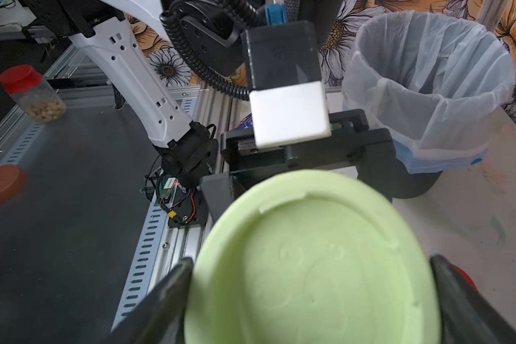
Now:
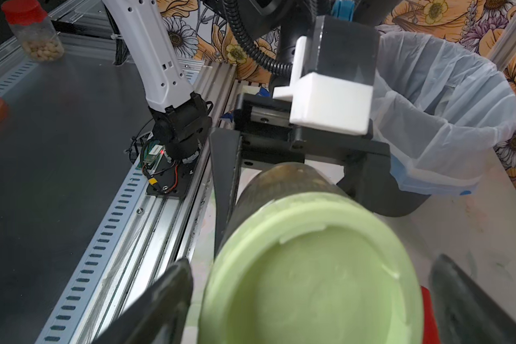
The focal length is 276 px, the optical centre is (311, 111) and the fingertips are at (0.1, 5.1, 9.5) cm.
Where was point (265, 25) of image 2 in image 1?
[234, 54]
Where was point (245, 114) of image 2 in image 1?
[232, 152]
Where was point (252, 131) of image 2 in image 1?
[248, 165]
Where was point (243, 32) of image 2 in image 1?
[204, 68]
